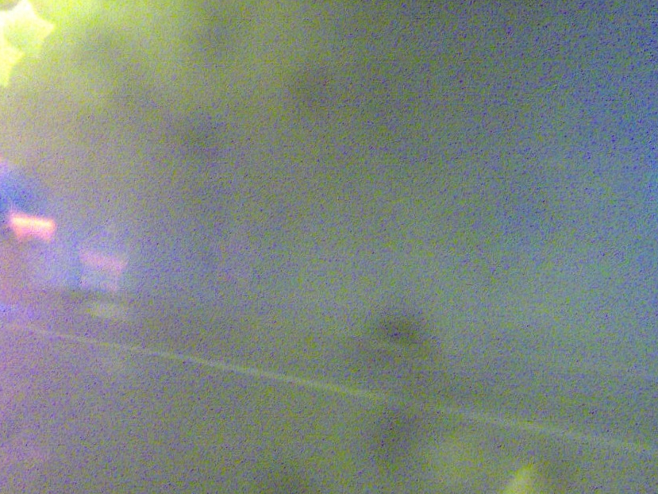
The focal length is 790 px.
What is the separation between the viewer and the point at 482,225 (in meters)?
6.91

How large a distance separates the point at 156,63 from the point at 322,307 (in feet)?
12.1

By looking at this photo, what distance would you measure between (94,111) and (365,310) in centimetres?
483

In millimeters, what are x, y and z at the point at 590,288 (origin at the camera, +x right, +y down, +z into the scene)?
(2012, 300, 6402)

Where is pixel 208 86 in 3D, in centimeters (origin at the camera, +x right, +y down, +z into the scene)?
(-136, -175, 876)

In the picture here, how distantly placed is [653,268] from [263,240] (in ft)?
12.5

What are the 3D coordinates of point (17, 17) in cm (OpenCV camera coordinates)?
(-437, -311, 1055)

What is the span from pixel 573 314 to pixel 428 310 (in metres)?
1.25

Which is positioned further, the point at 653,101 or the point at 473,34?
the point at 473,34

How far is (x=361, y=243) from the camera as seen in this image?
770cm

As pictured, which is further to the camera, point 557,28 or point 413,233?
point 413,233

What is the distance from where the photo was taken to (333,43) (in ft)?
25.3

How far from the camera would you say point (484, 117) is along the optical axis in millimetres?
6931

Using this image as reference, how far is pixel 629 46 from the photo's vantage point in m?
6.10

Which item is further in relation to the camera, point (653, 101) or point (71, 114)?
point (71, 114)

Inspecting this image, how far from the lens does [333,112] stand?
7.75 metres

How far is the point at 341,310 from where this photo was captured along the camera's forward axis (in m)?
7.65

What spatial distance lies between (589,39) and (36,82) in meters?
7.63

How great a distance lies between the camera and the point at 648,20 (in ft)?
19.7

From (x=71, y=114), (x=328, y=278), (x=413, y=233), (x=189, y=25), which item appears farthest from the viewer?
(x=71, y=114)

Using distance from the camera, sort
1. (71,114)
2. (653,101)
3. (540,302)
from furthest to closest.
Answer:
(71,114)
(540,302)
(653,101)

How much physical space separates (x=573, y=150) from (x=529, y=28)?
1044mm

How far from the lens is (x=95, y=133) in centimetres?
1011
